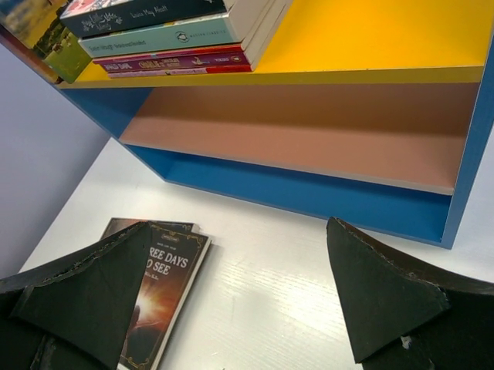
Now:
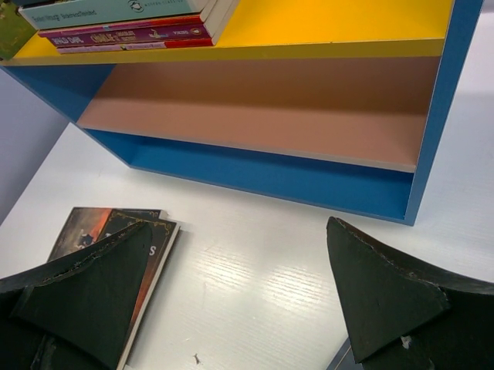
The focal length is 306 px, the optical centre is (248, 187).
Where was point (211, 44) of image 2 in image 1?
[249, 70]
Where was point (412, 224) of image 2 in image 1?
[450, 248]
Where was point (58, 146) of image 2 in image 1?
[99, 160]
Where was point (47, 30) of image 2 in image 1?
[101, 58]
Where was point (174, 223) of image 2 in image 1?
[206, 237]
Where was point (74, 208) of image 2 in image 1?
[112, 219]
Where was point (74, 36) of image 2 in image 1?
[124, 63]
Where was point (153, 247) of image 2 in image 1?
[185, 260]
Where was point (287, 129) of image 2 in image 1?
[320, 149]
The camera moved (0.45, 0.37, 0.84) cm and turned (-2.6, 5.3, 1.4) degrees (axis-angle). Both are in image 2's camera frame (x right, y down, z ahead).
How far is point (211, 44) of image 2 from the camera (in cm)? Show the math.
Match in image 1: (249, 70)
Lens distortion: small
Corrected for the turn = (249, 70) rotated by (2.6, -5.3, -1.4) degrees = (217, 54)
Parallax in y = 54 − 44 = 10 px
Pixels from centre = 54 − 187 = -133 px
Depth = (focal length × move down − pixels from centre × move ahead) ÷ parallax = (306 × 0.37 − (-133) × 0.84) ÷ 10 = (113.22 − (-111.72)) ÷ 10 = 224.94 ÷ 10 = 22.5 cm
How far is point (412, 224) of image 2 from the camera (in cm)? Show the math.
Match in image 1: (450, 248)
Lens distortion: small
Corrected for the turn = (450, 248) rotated by (2.6, -5.3, -1.4) degrees = (411, 227)
Parallax in y = 227 − 224 = 3 px, too small to triangulate
Depth ≈ 36.9 cm
